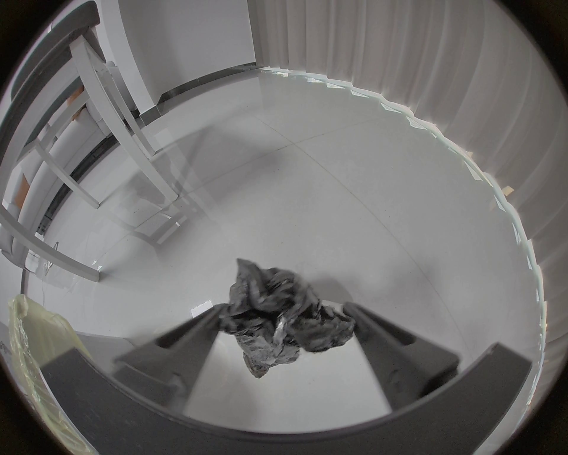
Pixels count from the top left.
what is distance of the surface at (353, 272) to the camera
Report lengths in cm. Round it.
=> 23 cm from the camera.
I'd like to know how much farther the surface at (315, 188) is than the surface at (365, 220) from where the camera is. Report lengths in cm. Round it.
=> 4 cm, approximately.
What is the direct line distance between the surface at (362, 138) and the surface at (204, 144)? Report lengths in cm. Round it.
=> 52 cm or so.
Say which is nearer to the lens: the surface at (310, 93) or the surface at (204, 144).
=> The surface at (204, 144) is closest.
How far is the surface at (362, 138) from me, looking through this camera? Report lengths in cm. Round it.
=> The camera is 42 cm from the surface at (362, 138).
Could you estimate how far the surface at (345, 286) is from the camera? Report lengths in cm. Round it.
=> About 22 cm.
